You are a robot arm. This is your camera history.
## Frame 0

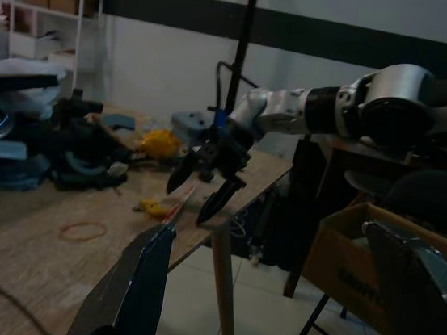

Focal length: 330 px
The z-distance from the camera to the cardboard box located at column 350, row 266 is 84.6 cm.
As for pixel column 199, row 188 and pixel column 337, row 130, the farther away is pixel column 199, row 188.
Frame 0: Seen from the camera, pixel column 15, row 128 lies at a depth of 48.2 cm.
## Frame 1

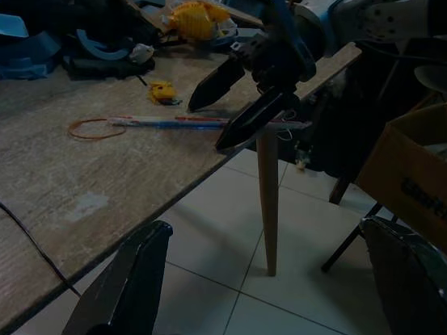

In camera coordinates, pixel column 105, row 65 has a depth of 39.2 cm.
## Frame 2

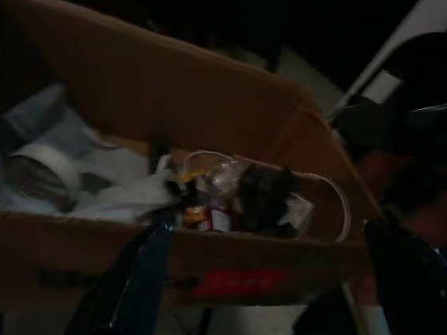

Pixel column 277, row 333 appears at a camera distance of 84.7 cm.
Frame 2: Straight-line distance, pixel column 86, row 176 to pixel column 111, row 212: 6.8 cm.
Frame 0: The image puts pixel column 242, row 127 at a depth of 44.8 cm.
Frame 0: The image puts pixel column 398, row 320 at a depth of 8.3 cm.
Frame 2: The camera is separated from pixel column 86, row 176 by 41.1 cm.
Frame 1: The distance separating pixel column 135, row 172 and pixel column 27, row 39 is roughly 25.4 cm.
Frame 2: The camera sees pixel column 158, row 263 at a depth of 9.4 cm.
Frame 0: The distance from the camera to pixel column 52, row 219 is 36.9 cm.
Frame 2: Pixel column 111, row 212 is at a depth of 37.9 cm.
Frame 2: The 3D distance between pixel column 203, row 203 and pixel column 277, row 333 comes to 60.4 cm.
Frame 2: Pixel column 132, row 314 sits 7.4 cm from the camera.
